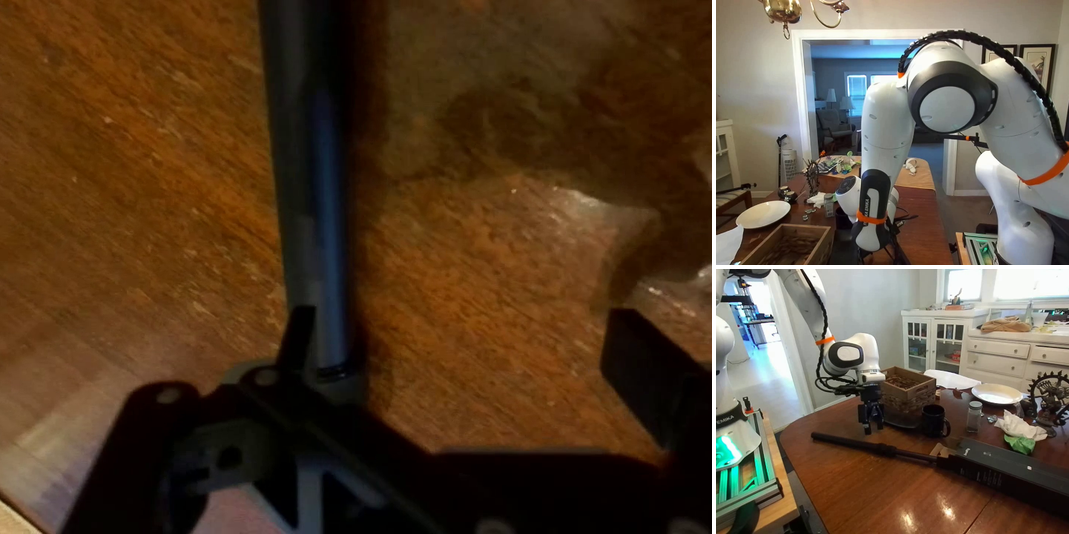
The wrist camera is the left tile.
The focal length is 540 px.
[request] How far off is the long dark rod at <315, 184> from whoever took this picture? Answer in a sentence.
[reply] The depth is 7.0 inches.
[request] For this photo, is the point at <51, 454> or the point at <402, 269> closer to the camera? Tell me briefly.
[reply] the point at <402, 269>
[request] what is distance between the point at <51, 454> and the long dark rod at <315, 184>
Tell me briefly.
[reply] 15.0 inches or so.
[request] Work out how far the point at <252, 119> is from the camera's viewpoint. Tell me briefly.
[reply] Maybe 7.6 inches.
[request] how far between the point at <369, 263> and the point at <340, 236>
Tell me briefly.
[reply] About 0.7 inches.
